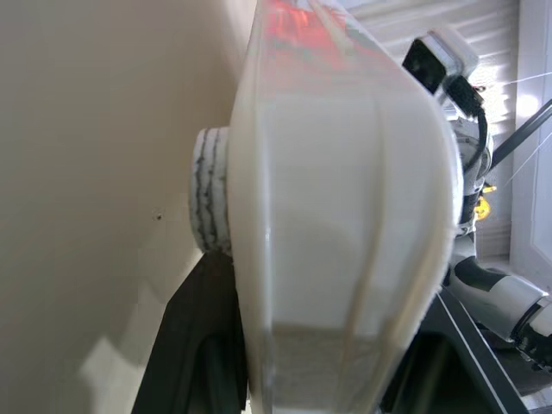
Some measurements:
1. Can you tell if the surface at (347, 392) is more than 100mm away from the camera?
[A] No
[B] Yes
[A] No
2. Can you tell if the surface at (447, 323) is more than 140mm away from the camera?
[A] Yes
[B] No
[B] No
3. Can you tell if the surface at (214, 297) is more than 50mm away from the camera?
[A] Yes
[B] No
[A] Yes
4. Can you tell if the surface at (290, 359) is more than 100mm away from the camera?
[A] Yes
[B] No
[B] No
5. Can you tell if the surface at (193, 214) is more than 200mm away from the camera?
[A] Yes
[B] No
[B] No
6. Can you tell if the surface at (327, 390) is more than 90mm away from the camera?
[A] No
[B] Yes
[A] No
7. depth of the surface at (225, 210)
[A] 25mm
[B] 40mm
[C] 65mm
[C] 65mm
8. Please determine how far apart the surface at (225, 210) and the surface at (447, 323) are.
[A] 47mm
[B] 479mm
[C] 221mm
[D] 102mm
[A] 47mm
